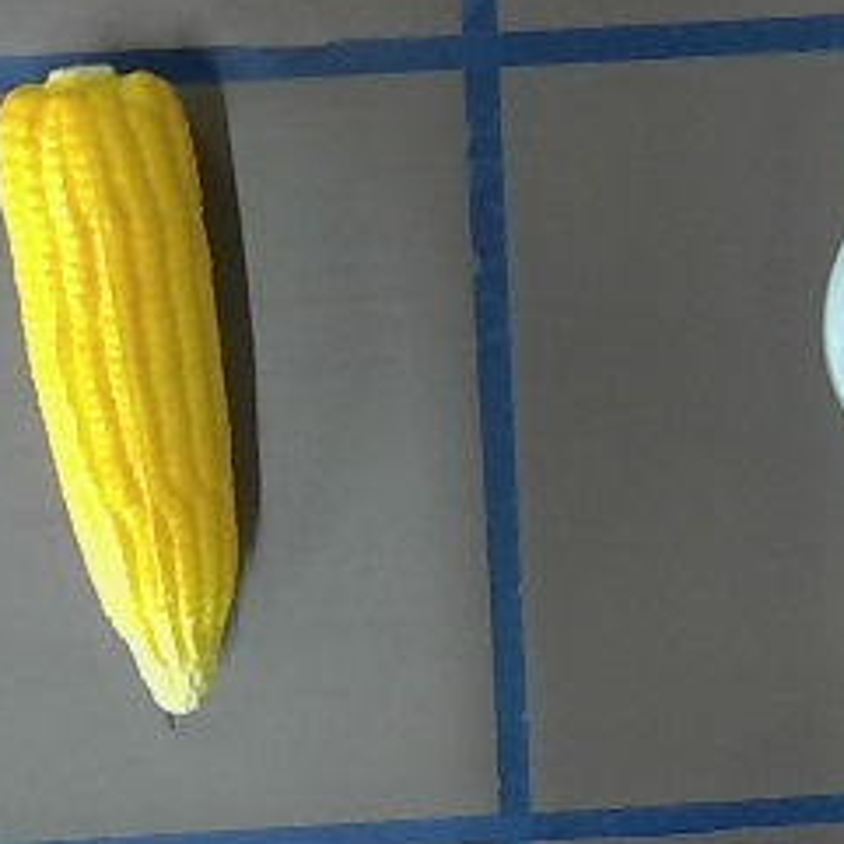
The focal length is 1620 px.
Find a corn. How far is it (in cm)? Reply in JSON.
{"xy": [96, 145], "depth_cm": 40.3}
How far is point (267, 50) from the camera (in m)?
0.445
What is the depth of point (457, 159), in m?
0.452
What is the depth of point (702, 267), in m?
0.460
